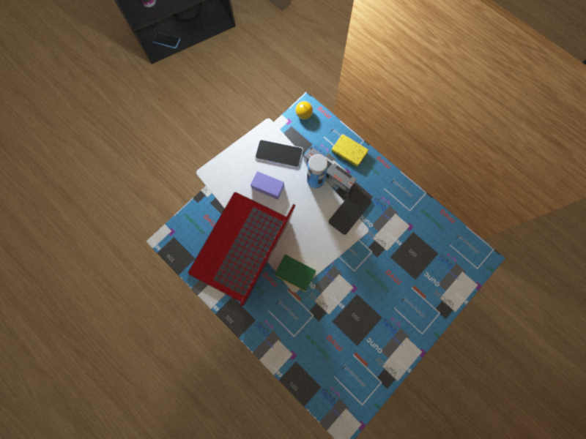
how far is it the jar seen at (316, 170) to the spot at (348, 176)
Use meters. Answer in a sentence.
The segment joining the jar seen at (316, 170) and the spot at (348, 176) has a length of 0.15 meters.
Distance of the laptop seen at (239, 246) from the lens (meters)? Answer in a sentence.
The laptop seen at (239, 246) appears at a camera distance of 1.18 meters.
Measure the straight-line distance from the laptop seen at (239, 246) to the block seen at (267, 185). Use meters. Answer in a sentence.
The block seen at (267, 185) lies at a distance from the laptop seen at (239, 246) of about 0.22 meters.
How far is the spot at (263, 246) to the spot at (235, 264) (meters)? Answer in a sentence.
The direct distance between the spot at (263, 246) and the spot at (235, 264) works out to 0.10 meters.
